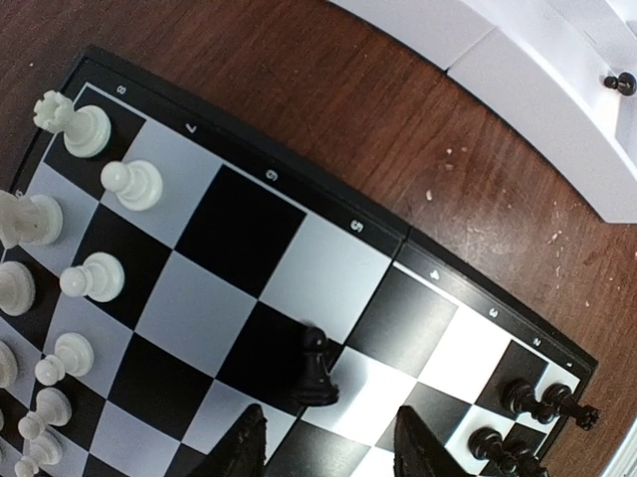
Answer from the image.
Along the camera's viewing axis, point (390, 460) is 11 centimeters out.
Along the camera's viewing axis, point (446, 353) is 12 centimeters out.
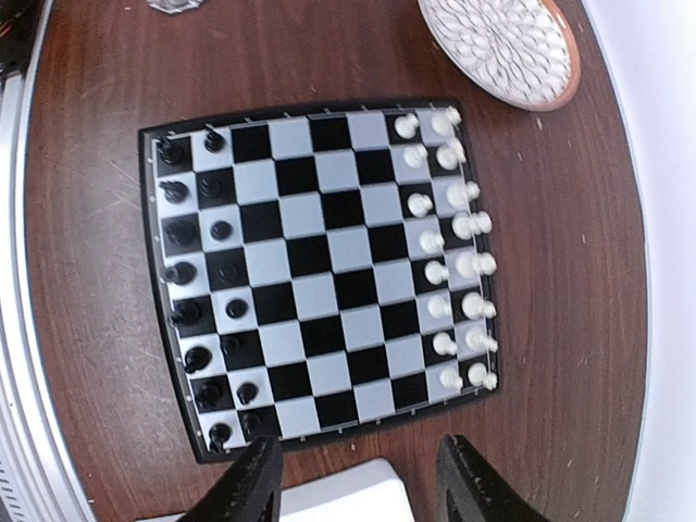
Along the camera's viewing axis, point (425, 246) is 30 centimeters out.
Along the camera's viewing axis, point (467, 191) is 28 centimeters out.
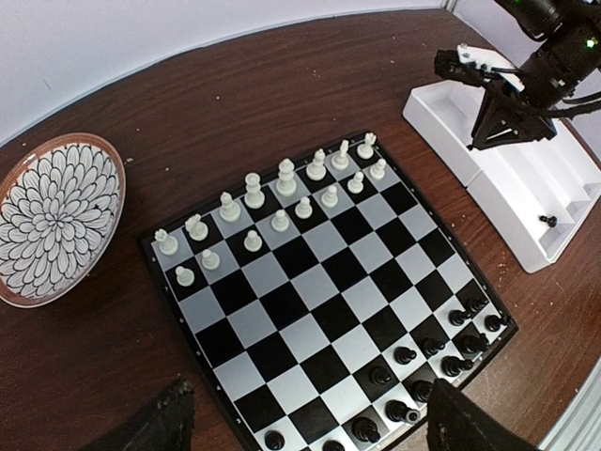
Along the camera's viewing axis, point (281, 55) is 42 centimeters out.
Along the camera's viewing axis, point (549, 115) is 24 centimeters out.
